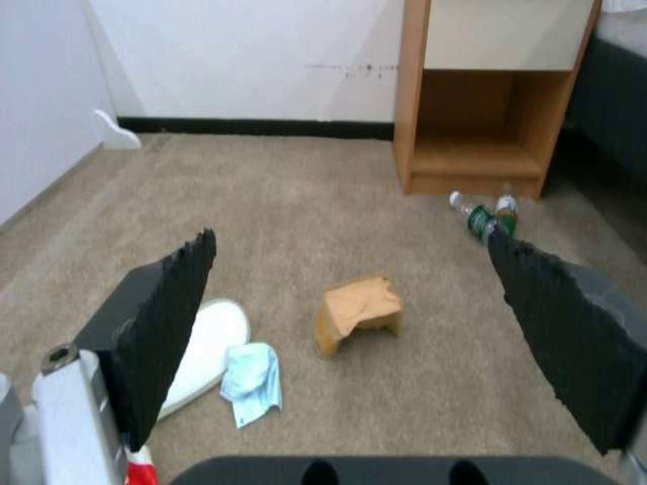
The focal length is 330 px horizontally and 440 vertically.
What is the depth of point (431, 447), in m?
0.503
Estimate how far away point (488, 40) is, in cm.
77.9
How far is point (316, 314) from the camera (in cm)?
68.5
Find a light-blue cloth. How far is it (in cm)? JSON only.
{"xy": [253, 379], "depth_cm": 55.2}
